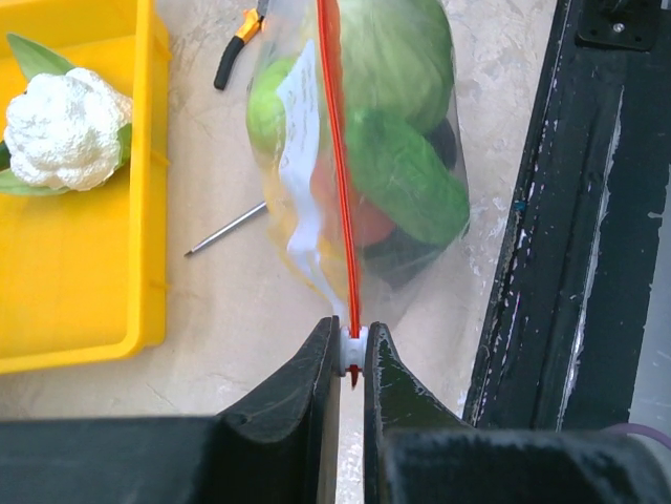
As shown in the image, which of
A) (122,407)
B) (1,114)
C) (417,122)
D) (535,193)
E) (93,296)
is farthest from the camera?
(1,114)

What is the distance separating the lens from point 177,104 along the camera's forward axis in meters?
0.49

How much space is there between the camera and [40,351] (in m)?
0.44

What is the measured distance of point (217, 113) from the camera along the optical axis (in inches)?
18.72

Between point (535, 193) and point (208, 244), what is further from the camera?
point (208, 244)

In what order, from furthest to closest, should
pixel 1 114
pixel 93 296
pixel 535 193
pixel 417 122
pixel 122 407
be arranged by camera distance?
1. pixel 1 114
2. pixel 93 296
3. pixel 122 407
4. pixel 535 193
5. pixel 417 122

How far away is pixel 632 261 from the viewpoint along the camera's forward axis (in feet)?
1.15

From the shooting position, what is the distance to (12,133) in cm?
41.4

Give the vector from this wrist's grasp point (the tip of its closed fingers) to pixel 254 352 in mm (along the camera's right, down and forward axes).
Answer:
(-77, 62, 255)

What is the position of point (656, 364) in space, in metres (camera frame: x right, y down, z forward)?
(0.252, 0.089, 0.329)

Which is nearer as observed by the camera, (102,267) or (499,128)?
(499,128)

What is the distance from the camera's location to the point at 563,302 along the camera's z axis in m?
0.36

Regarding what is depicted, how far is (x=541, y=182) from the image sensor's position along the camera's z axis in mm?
389

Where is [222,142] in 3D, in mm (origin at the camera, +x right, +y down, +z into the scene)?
(-111, -110, 465)

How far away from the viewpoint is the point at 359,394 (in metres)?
0.09

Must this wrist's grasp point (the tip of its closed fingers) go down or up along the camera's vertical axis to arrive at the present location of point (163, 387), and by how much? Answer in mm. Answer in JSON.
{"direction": "down", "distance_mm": 94}

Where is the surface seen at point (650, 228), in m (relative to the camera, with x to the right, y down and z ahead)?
(0.266, -0.020, 0.355)

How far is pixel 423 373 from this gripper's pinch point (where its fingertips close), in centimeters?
24.4

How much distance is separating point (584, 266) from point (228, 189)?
0.33 metres

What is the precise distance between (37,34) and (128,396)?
397 millimetres

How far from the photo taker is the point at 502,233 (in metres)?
0.39

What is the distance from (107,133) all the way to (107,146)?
0.01 m

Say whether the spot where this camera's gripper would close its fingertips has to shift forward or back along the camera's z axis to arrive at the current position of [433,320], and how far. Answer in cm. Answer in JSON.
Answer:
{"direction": "forward", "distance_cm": 23.2}

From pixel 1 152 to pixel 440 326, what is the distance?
0.47m

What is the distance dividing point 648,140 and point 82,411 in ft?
1.83

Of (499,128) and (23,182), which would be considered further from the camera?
(23,182)

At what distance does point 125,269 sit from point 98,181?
8.5cm
